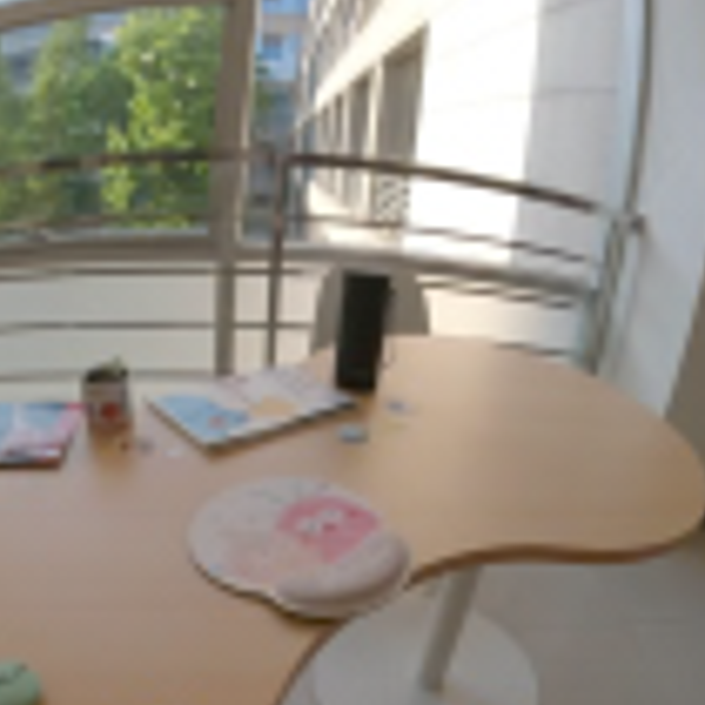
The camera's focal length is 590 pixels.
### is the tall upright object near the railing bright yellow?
no, it's black

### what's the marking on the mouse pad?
It has a pink patch with a simple face-like design on a pale background.

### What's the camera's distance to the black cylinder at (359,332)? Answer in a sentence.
The estimated depth of the black cylinder at (359,332) from the camera is 1.00 m.

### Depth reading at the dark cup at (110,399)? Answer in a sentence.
The distance from the camera to the dark cup at (110,399) is 0.78 m.

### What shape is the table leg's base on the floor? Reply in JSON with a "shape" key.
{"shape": "round disc"}

